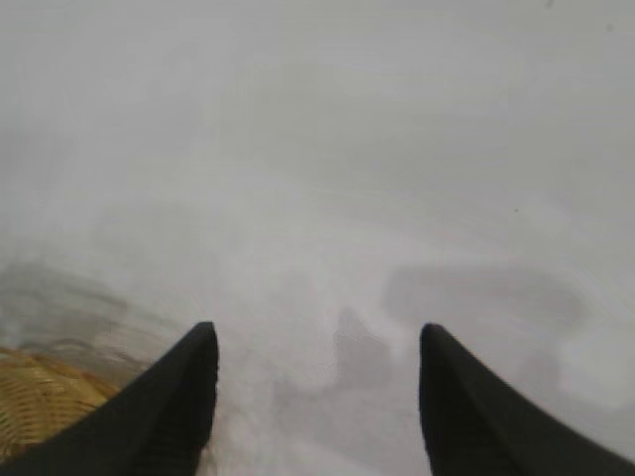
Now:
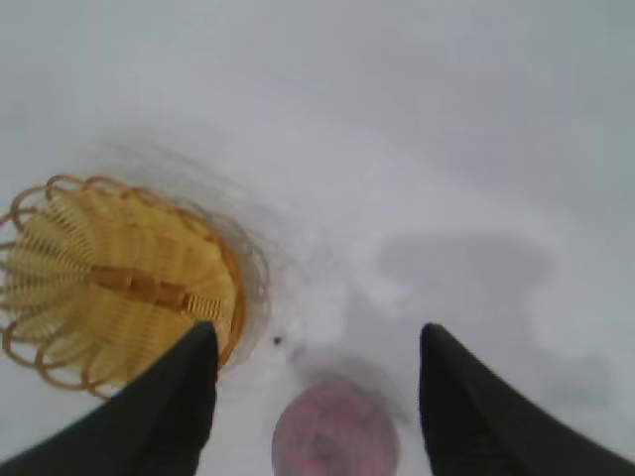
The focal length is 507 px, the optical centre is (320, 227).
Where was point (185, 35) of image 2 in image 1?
[98, 166]
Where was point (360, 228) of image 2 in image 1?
[308, 356]
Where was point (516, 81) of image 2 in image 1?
[451, 162]
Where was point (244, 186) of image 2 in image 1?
[174, 324]
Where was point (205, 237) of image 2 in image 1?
hidden
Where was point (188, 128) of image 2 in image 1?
[108, 266]
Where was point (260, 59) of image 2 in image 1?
[178, 180]
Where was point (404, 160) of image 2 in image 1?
[344, 267]
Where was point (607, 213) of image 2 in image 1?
[583, 299]
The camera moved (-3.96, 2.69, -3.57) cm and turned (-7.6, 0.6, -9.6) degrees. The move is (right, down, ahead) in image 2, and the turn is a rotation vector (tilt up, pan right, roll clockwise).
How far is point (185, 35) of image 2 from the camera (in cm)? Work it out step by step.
Match in image 1: (98, 166)
Lens distortion: small
Without the rotation = (98, 166) rotated by (7.6, -0.6, 9.6) degrees = (104, 58)
Shift in x = 104 - 185 = -81 px
Pixels from centre = 104 - 320 = -216 px
Depth = (focal length × move right - pixels from centre × move ahead) / shift = (507 × (-3.96) - (-216) × (-3.57)) / (-81) = (-2007.72 - 771.12) / (-81) = -2778.84 / (-81) = 34.3 cm
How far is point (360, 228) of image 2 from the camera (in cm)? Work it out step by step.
Match in image 1: (308, 356)
Lens distortion: small
Without the rotation = (308, 356) rotated by (7.6, -0.6, 9.6) degrees = (288, 283)
Shift in x = 288 - 360 = -72 px
Pixels from centre = 288 - 320 = -32 px
Depth = (focal length × move right - pixels from centre × move ahead) / shift = (507 × (-3.96) - (-32) × (-3.57)) / (-72) = (-2007.72 - 114.24) / (-72) = -2121.96 / (-72) = 29.5 cm
